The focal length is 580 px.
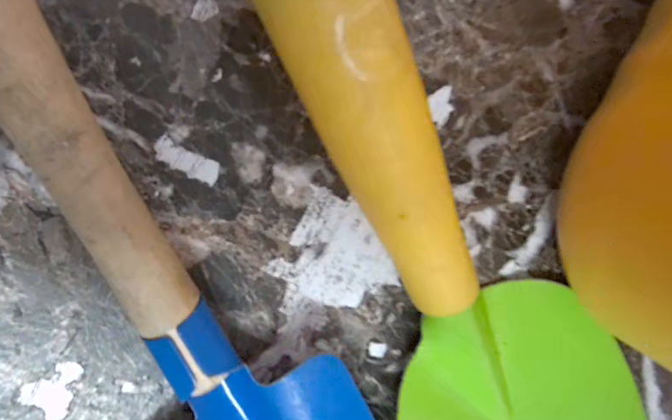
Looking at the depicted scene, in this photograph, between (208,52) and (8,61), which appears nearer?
(8,61)

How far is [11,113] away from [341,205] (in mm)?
88

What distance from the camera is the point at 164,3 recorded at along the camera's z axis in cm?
13.3

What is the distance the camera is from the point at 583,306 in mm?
185

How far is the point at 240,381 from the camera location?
151mm

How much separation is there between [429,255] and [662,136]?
0.052 meters

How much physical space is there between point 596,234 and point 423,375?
0.055m

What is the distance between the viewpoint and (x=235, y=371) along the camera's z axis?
150mm

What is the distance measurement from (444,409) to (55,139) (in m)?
0.132

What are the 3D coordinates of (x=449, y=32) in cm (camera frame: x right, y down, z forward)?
(2.6, -4.3, 16.4)

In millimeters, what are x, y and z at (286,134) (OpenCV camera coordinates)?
(-14, -18, 153)

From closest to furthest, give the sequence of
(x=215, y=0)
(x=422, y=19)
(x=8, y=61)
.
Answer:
(x=8, y=61) → (x=215, y=0) → (x=422, y=19)

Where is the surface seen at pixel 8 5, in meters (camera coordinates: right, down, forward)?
(-0.064, -0.038, 0.102)

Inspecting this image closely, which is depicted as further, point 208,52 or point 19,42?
point 208,52

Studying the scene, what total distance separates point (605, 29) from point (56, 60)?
0.144 metres

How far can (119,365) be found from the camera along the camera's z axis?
0.482ft

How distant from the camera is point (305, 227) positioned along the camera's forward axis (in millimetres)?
160

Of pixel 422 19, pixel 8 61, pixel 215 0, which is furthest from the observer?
pixel 422 19

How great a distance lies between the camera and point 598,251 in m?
0.163

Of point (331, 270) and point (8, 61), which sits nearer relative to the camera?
point (8, 61)

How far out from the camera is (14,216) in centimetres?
12.8

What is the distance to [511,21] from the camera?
171 mm

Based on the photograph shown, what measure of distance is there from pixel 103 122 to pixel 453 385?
12.1cm
